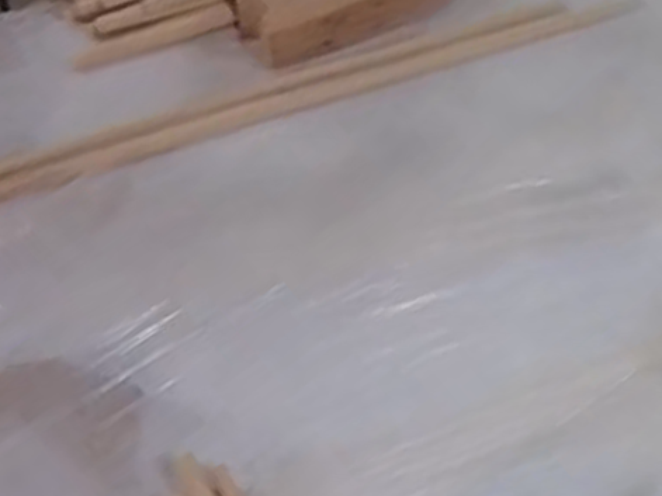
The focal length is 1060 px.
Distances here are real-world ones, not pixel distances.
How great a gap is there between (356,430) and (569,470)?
15.7cm

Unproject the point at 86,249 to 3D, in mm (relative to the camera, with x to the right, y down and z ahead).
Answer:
(-210, 1, 905)

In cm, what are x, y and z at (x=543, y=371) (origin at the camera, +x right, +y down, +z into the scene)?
(16.3, 9.5, 83.1)

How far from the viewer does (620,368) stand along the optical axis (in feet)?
2.723

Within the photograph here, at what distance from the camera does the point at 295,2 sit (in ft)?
3.371

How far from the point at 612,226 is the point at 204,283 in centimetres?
34.6

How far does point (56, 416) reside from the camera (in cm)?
82.8

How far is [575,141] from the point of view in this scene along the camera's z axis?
96.3 cm

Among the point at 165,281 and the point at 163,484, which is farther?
the point at 165,281

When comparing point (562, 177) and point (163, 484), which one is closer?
point (163, 484)

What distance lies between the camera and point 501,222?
91.1 centimetres

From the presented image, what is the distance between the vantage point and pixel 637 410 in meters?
0.811

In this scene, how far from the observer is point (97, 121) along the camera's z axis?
1030 millimetres

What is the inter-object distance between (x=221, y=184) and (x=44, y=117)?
218mm

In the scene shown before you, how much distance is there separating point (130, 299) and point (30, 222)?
122 millimetres

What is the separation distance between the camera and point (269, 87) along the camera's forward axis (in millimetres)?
1018

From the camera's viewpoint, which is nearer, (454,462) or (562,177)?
(454,462)

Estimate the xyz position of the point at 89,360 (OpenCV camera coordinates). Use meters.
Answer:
(-0.194, 0.090, 0.850)

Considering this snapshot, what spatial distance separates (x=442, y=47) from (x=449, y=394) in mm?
377

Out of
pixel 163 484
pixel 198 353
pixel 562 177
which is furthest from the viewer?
pixel 562 177

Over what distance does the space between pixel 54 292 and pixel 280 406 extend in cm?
22.0

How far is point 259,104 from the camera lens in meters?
1.008

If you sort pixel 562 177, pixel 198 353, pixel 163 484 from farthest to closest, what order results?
1. pixel 562 177
2. pixel 198 353
3. pixel 163 484
